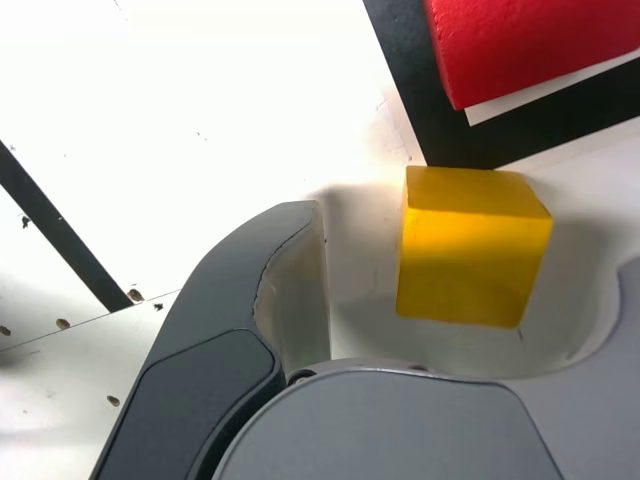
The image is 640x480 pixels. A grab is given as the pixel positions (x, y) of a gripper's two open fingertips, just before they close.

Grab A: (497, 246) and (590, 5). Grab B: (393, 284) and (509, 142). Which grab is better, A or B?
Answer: B

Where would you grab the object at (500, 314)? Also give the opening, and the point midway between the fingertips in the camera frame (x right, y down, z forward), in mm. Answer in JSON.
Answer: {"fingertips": [[362, 232], [556, 231]], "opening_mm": 68, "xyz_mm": [51, -3, 143]}

